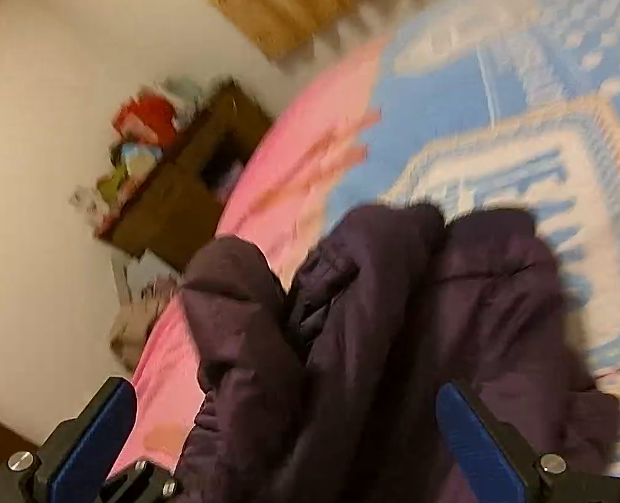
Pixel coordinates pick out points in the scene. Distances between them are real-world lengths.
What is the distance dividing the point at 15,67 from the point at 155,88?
3.188 ft

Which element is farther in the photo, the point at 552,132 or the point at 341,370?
the point at 552,132

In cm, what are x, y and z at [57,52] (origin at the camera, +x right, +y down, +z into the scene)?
(-160.3, -132.9, 181.1)

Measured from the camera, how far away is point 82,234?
1.772 metres

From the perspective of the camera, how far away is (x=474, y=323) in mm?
194

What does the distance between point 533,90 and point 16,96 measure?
8.005 feet

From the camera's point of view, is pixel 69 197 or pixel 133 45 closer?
pixel 69 197

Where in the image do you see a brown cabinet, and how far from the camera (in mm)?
[188, 183], 1739 mm

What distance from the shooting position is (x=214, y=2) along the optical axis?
1.698 m

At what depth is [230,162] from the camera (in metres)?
2.127

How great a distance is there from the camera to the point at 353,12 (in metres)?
1.640

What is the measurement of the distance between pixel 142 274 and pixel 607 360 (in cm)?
197.4

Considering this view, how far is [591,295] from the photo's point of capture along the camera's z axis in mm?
196

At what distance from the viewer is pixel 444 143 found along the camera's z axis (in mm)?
433

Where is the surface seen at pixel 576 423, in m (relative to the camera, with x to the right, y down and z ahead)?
(0.139, 0.085, 0.144)

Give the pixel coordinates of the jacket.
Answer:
(373, 343)

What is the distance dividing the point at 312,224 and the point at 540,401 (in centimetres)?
42.0

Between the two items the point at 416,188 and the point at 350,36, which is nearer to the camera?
the point at 416,188

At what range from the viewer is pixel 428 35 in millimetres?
750
